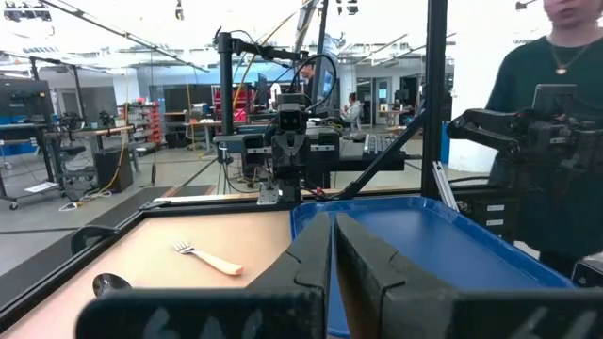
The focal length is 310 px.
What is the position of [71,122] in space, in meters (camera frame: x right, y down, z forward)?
(-3.215, -0.689, 4.161)

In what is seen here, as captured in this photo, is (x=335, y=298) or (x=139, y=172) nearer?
(x=335, y=298)

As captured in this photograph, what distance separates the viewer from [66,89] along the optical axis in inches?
191.14

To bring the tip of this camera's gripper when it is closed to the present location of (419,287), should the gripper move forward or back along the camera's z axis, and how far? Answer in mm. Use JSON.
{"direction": "back", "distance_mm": 52}

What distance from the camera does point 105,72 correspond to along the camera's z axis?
5.129 m

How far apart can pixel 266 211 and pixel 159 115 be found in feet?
16.422

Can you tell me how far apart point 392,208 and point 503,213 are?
0.367 meters

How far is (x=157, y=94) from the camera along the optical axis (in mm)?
5224

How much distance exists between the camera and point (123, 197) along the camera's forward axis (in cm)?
372.6

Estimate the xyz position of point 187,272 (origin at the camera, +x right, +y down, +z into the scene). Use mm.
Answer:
(-205, 175, 532)

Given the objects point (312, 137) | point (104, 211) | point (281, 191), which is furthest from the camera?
point (104, 211)

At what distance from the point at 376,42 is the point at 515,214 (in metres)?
4.612

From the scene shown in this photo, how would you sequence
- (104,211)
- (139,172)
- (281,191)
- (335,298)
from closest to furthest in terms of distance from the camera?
(335,298)
(281,191)
(104,211)
(139,172)

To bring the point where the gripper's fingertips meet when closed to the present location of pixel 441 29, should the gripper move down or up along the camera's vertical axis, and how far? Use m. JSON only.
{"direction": "up", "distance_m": 0.352}

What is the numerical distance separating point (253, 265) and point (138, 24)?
559.5 cm

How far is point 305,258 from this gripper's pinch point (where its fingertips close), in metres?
0.040

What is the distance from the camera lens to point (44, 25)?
15.668 feet

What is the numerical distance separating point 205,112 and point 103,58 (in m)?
1.935

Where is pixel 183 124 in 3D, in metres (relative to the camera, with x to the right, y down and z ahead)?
(-2.038, -0.810, 5.126)

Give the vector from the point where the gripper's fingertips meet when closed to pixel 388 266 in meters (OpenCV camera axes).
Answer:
(0.008, 0.001, -0.043)

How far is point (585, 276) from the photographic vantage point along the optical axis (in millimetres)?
378

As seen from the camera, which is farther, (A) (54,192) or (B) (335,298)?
(A) (54,192)

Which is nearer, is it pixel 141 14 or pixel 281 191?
pixel 281 191

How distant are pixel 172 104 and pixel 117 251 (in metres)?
5.022

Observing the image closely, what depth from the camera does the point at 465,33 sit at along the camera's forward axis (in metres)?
4.094

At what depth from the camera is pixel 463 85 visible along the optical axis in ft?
13.774

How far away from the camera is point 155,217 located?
783mm
